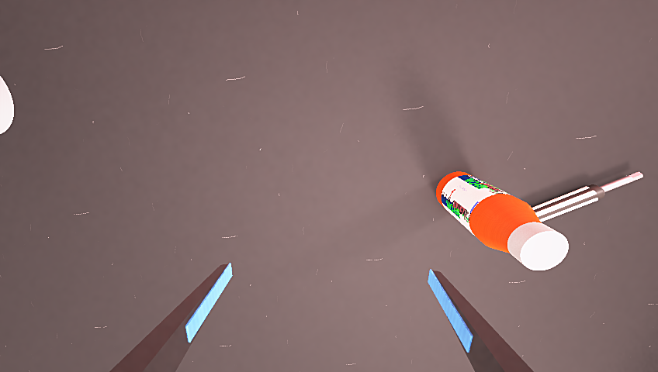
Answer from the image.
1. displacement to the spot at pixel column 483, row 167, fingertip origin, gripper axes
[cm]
Shift 16.8 cm right, 0.4 cm up and 18.6 cm forward.
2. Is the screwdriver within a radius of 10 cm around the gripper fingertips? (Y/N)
N.
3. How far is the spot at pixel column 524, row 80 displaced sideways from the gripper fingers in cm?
19.1 cm right to line up with the spot at pixel column 524, row 80.
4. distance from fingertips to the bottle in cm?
Around 15.4 cm, I'd say.
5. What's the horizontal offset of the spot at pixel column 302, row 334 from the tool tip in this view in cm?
Roughly 4.3 cm left.
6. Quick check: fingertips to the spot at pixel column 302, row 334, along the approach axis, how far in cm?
Around 19.4 cm to go.
